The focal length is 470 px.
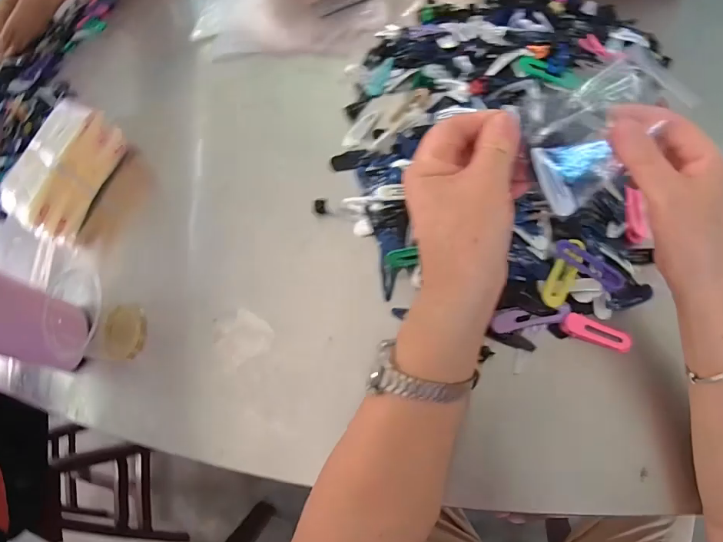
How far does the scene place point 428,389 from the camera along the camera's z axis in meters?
0.26

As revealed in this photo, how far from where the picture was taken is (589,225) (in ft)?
1.10

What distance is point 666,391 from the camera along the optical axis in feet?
1.09

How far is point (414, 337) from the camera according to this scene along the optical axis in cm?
25.4

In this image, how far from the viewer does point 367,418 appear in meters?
0.26

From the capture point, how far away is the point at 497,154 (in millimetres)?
250

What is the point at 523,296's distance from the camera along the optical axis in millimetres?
319

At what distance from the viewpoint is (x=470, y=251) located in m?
0.24

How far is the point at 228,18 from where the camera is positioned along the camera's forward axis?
0.49m
